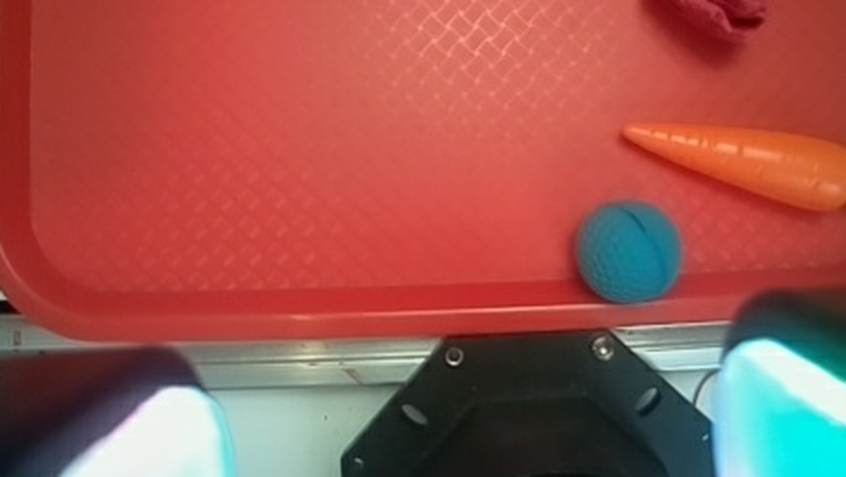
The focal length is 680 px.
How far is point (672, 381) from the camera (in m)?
0.278
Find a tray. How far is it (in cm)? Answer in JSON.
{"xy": [309, 42], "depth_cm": 28.3}
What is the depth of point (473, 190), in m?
0.281
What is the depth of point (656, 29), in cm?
28.8
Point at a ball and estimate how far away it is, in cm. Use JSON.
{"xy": [629, 253], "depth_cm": 24.7}
